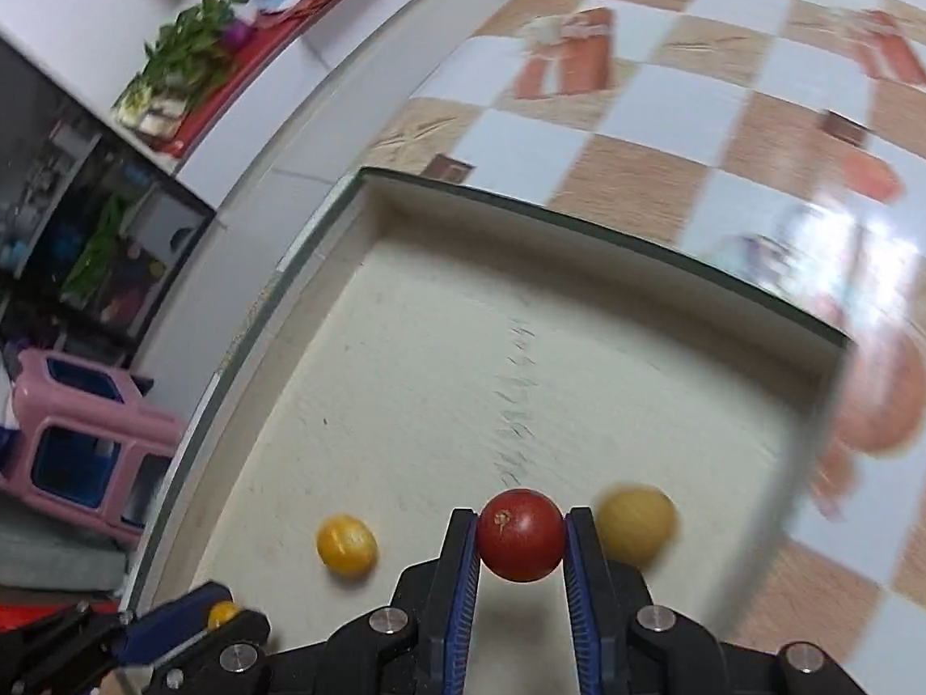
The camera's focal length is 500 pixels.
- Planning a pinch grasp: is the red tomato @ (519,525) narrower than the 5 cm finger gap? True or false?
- True
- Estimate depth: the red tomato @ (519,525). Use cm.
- About 10.9 cm
